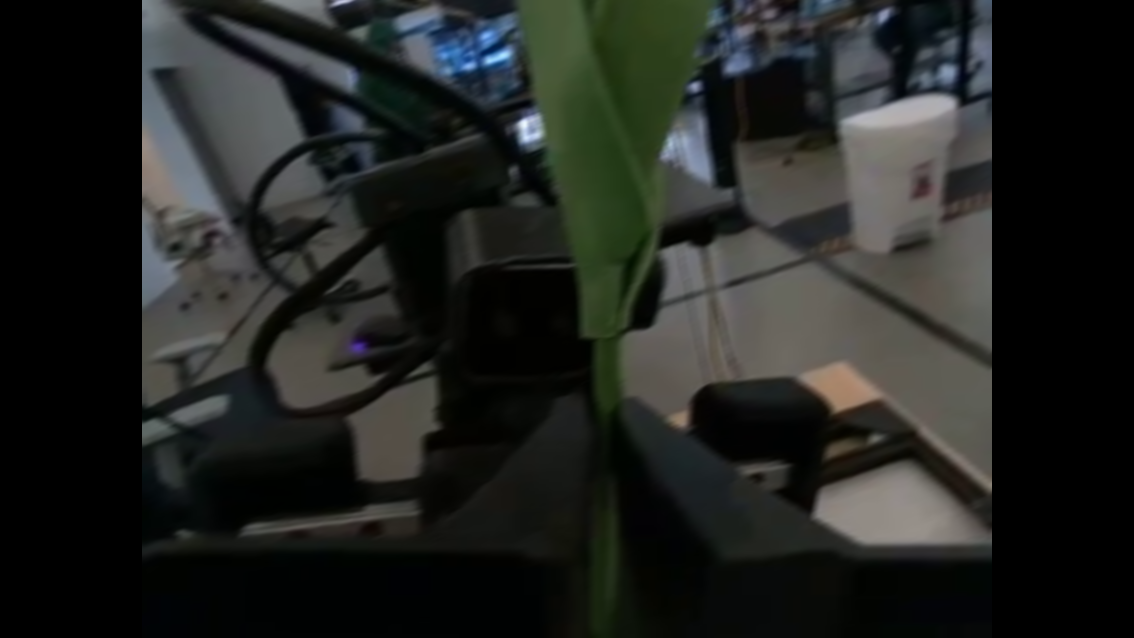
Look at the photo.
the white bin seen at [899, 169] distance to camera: 2.56 m
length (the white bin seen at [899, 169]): 0.66 m
